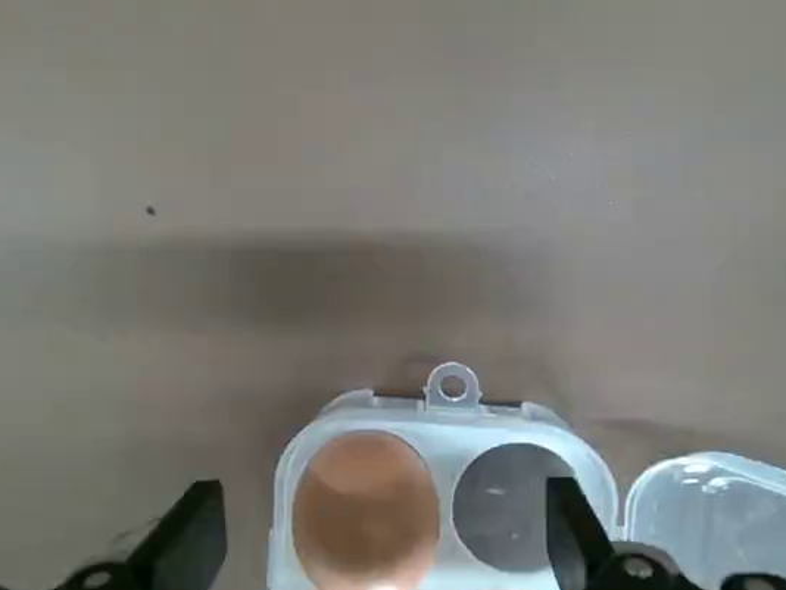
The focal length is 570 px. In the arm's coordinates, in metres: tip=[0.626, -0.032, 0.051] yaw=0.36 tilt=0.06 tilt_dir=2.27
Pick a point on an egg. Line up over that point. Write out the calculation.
Egg: at (362, 520)
Going straight down, the gripper lands at: (391, 477)
Offset right in the picture ≈ -0.007 m
Offset up in the picture ≈ -0.009 m
Picture right, in the arm's axes = (cos(yaw), sin(yaw)) = (cos(0.36), sin(0.36)) = (0.936, 0.352)
Picture up, in the arm's axes = (-sin(yaw), cos(yaw)) = (-0.352, 0.936)
Move = offset right × picture right + offset up × picture up = -0.007 × (0.936, 0.352) + (-0.009) × (-0.352, 0.936) = (-0.003, -0.011) m
New position = tip + move = (0.626, -0.032) + (-0.003, -0.011) = (0.623, -0.043) m
Distance to move = √((-0.003)² + (-0.011)²) = 0.011 m
Lined up to begin with (within 0.02 m)? 0.011 < 0.02, so yes
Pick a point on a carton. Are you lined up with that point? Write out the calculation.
Carton: at (442, 520)
Going straight down, the gripper lands at: (391, 477)
Offset right in the picture ≈ 0.014 m
Offset up in the picture ≈ -0.019 m
Picture right, in the arm's axes = (cos(yaw), sin(yaw)) = (cos(0.36), sin(0.36)) = (0.936, 0.352)
Picture up, in the arm's axes = (-sin(yaw), cos(yaw)) = (-0.352, 0.936)
Move = offset right × picture right + offset up × picture up = 0.014 × (0.936, 0.352) + (-0.019) × (-0.352, 0.936) = (0.020, -0.013) m
New position = tip + move = (0.626, -0.032) + (0.020, -0.013) = (0.646, -0.045) m
Distance to move = √(0.020² + (-0.013)²) = 0.024 m
Lined up (within 0.02 m)? 0.024 ≥ 0.02, so no
